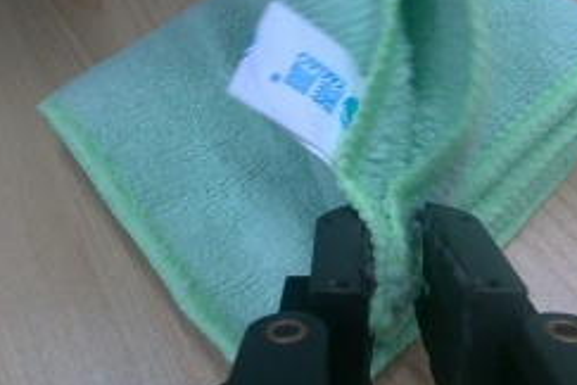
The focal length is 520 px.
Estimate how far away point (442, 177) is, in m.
0.095
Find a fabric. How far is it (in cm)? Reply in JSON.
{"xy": [504, 72], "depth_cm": 12.5}
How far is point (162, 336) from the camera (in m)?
0.130
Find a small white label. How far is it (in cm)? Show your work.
Position in the image: (297, 81)
Edge pixels: (252, 45), (353, 117)
Apparent size = √((353 − 252)² + (117 − 45)²) = 124 px
Real size ≈ 2.4 cm
Distance = focal length × real size ÷ apparent size = 520 × 2.4 ÷ 124 = 10.1 cm
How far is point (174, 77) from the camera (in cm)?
14.9
